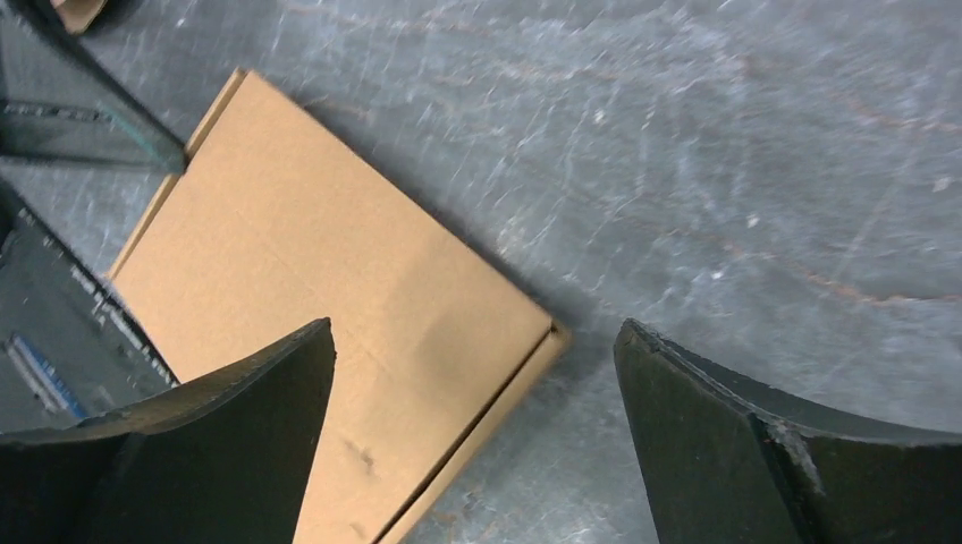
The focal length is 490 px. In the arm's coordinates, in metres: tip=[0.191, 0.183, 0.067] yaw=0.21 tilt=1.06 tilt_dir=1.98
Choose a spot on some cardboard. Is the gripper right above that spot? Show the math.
Cardboard: at (281, 240)
Where the gripper would land: (498, 330)
Gap right in the picture: about -0.099 m
Gap up in the picture: about 0.039 m
Picture right, in the arm's axes = (cos(yaw), sin(yaw)) = (cos(0.21), sin(0.21)) = (0.978, 0.208)
Picture up, in the arm's axes = (-sin(yaw), cos(yaw)) = (-0.208, 0.978)
Move = gap right * picture right + gap up * picture up = -0.099 * (0.978, 0.208) + 0.039 * (-0.208, 0.978) = (-0.105, 0.018) m
Target = tip + move = (0.191, 0.183) + (-0.105, 0.018) = (0.086, 0.201) m
Distance to move = sqrt((-0.105)^2 + 0.018^2) = 0.107 m
Lined up (within 0.02 m)? 0.107 >= 0.02, so no
